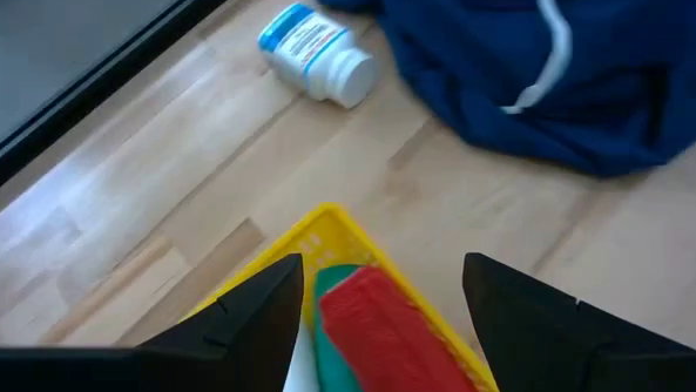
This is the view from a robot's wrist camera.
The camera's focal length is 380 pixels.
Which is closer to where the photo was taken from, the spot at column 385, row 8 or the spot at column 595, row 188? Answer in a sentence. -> Checking the spot at column 385, row 8 against the spot at column 595, row 188, the one with less depth is the spot at column 595, row 188.
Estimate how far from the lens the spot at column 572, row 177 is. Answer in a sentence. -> The camera sees the spot at column 572, row 177 at a depth of 9.6 in.
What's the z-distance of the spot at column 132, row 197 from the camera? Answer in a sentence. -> The picture puts the spot at column 132, row 197 at a depth of 11.6 in.
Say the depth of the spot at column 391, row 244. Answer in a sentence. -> In camera coordinates, the spot at column 391, row 244 has a depth of 9.8 in.
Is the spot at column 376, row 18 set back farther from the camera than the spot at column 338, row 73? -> yes
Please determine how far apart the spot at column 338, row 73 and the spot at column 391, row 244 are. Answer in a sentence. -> The vector from the spot at column 338, row 73 to the spot at column 391, row 244 has a length of 4.8 in.
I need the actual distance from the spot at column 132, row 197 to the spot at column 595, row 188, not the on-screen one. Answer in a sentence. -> Measured point to point, the spot at column 132, row 197 and the spot at column 595, row 188 are 13.0 in apart.
